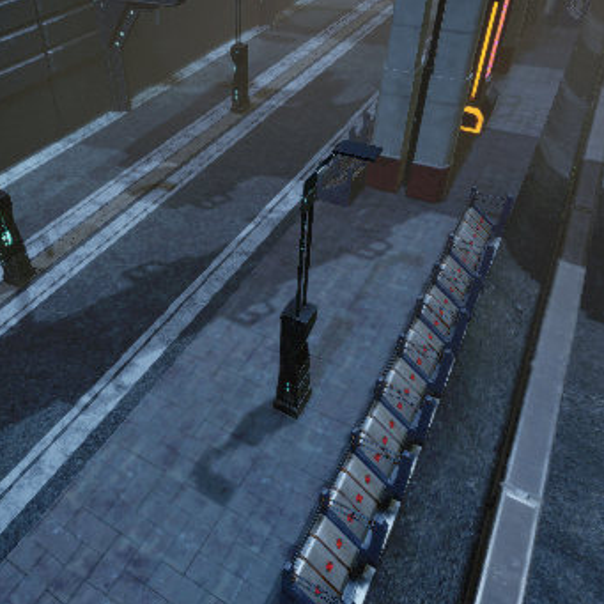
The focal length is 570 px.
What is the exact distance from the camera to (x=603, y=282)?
16.4 meters

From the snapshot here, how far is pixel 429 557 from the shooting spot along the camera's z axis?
10.3m

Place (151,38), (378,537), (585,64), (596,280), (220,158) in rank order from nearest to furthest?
1. (378,537)
2. (596,280)
3. (220,158)
4. (151,38)
5. (585,64)

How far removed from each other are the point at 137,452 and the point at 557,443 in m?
8.29

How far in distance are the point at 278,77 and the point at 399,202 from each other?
10307mm

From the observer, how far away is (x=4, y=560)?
8667 millimetres

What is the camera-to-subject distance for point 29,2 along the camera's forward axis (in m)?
15.6

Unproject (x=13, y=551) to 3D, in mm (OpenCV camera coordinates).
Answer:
(-4624, 3970, 8777)

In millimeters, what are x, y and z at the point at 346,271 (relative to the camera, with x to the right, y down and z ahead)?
(995, -795, 14389)

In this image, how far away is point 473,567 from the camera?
1038 centimetres

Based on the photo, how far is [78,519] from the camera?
9.26 meters

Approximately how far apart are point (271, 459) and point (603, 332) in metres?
9.14

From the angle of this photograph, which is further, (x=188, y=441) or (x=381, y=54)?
(x=381, y=54)

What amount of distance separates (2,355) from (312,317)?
6.98 meters

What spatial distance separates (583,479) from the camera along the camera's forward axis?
12038 millimetres

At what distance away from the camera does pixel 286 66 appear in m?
24.7

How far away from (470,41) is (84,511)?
13.0 m

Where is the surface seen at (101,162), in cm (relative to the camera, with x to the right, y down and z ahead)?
(-673, -470, 1787)

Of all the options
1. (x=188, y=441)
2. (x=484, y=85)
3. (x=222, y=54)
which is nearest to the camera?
(x=188, y=441)

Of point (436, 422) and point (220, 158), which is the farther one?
point (220, 158)

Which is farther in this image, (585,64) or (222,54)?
(585,64)

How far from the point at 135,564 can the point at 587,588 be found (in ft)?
24.0

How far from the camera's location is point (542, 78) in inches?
946
